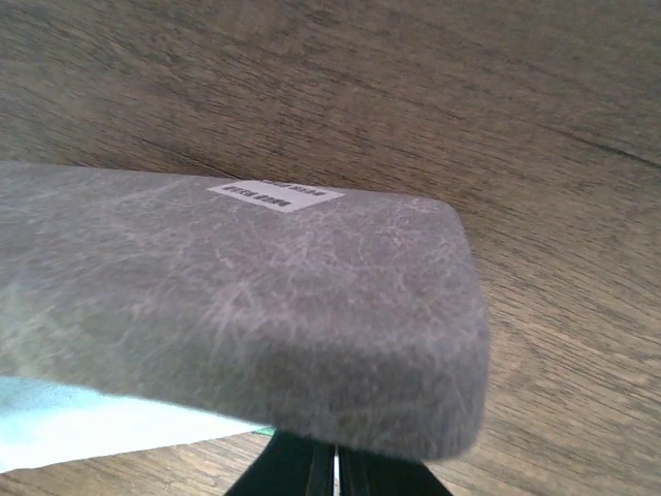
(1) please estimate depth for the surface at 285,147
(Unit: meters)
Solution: That's 0.125 metres.
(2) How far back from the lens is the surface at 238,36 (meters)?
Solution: 0.120 metres.
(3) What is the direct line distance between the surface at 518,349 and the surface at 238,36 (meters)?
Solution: The distance is about 0.129 metres.
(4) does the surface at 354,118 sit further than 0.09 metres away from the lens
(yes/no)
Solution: yes
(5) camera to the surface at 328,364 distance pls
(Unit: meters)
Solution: Roughly 0.045 metres from the viewpoint.
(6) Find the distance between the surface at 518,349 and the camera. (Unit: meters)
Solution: The surface at 518,349 sits about 0.125 metres away.
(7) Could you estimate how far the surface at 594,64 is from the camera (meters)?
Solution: Maybe 0.103 metres.
